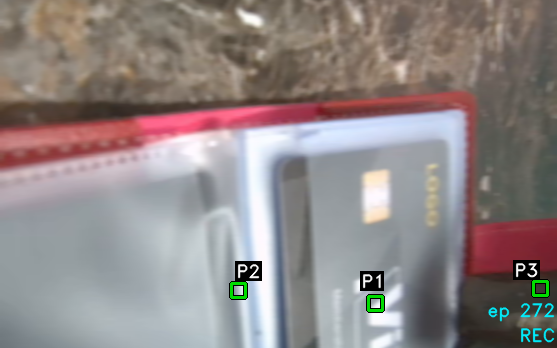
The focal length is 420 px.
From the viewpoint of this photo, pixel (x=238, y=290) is three inches away.
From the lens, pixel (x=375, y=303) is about four inches away.
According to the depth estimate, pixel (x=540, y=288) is four inches from the camera.
